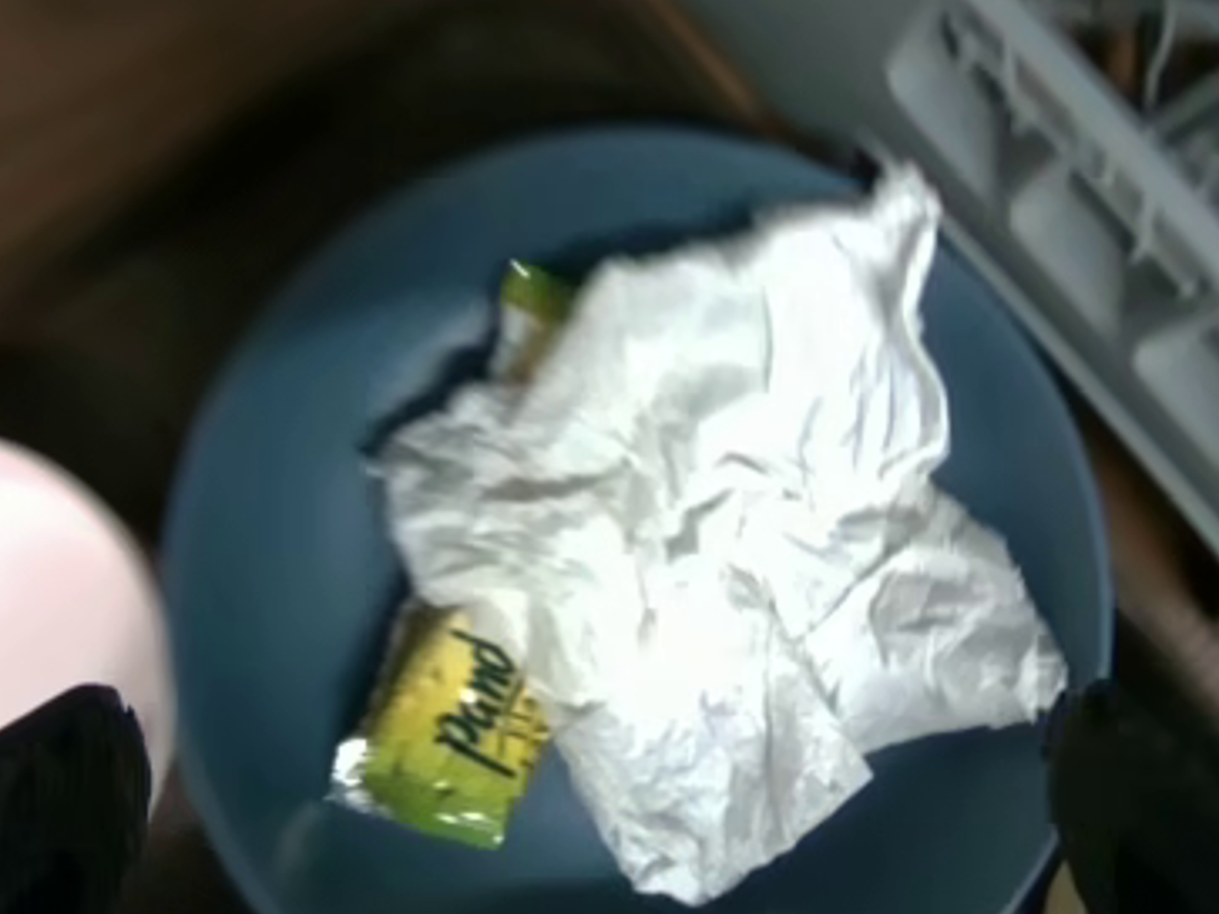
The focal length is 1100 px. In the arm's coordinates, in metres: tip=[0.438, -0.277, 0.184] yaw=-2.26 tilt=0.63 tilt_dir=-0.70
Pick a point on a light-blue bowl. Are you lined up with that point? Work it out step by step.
Light-blue bowl: pixel (911, 871)
Spot straight below the gripper: (578, 620)
Error right in the image: about 0.073 m
Error up in the image: about -0.053 m
Image right, in the arm's axes = (cos(yaw), sin(yaw)) = (cos(-2.26), sin(-2.26)) = (-0.636, -0.772)
Image up, in the arm's axes = (-sin(yaw), cos(yaw)) = (0.772, -0.636)
Move = error right * image right + error up * image up = 0.073 * (-0.636, -0.772) + (-0.053) * (0.772, -0.636) = (-0.087, -0.023) m
New position = tip + move = (0.438, -0.277) + (-0.087, -0.023) = (0.351, -0.300) m
Length of the move = sqrt((-0.087)^2 + (-0.023)^2) = 0.090 m
Lined up (within 0.02 m)? 0.090 >= 0.02, so no
